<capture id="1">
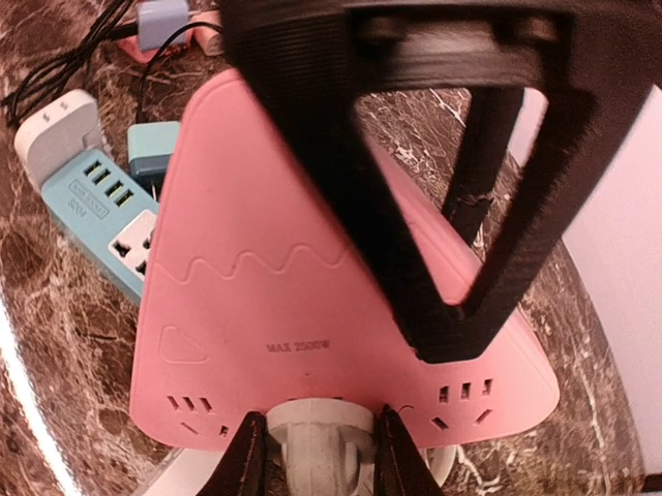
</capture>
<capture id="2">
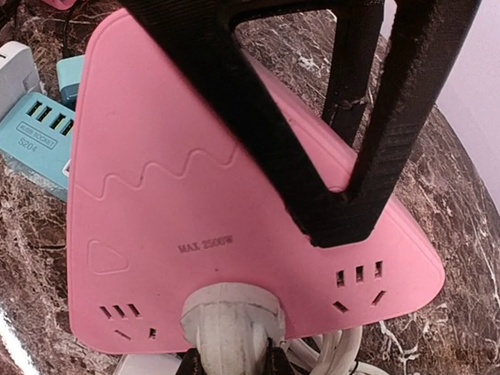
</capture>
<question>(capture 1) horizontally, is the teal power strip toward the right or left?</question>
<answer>Left.</answer>
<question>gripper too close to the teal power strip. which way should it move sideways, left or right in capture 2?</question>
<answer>Right.</answer>
